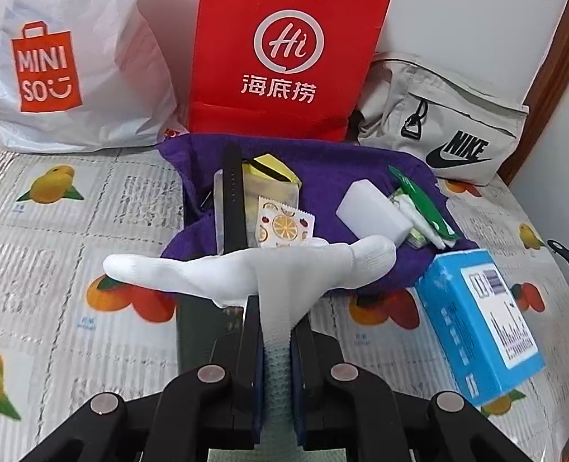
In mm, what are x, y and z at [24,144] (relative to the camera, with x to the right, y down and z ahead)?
(-331, -107, 337)

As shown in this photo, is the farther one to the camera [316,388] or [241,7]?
[241,7]

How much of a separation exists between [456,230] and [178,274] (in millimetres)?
378

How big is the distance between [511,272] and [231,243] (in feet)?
1.333

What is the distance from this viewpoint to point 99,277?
278 millimetres

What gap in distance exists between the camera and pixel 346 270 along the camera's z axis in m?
0.140

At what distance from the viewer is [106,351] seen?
9.35 inches

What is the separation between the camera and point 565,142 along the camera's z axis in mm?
556

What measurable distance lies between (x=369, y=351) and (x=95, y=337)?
0.240 m

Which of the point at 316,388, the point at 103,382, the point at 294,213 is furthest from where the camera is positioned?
the point at 294,213

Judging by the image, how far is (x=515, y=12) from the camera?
45.9 cm

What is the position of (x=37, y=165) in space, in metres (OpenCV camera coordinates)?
(-0.308, -0.080, 0.344)

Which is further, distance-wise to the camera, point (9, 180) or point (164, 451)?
point (9, 180)

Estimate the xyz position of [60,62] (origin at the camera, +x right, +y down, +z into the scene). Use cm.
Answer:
(-22.3, -16.6, 25.8)

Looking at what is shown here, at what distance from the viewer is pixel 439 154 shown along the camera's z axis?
0.495 metres

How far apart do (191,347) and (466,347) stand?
24.6 cm

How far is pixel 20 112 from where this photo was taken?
291 millimetres

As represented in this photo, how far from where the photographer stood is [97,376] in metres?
0.221

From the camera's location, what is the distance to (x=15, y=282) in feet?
0.806

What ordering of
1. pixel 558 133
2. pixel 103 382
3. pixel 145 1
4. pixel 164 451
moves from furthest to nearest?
1. pixel 558 133
2. pixel 145 1
3. pixel 103 382
4. pixel 164 451

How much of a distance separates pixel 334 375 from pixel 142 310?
0.779 ft

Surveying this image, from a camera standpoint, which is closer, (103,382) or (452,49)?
(103,382)

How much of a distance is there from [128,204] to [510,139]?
0.627m
